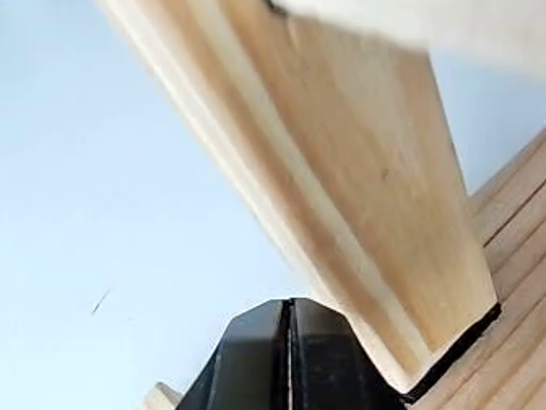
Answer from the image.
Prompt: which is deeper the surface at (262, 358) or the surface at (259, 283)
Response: The surface at (259, 283)

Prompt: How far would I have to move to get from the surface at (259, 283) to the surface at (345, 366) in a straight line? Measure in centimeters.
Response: 10.8 cm

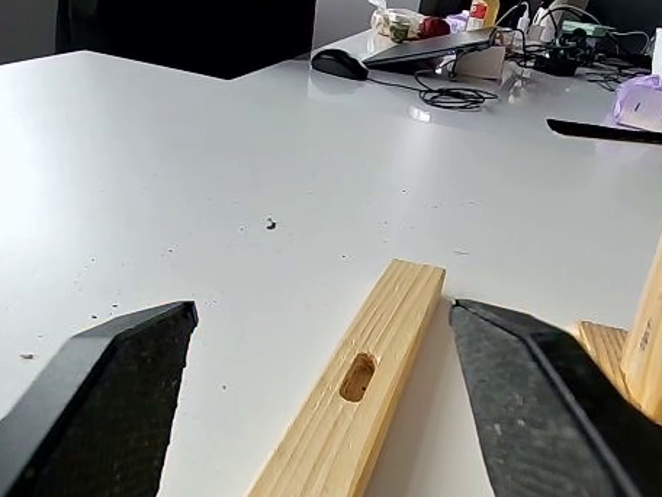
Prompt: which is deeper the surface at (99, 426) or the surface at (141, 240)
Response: The surface at (141, 240)

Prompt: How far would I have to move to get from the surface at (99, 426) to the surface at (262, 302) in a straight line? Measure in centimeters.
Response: 19.1 cm

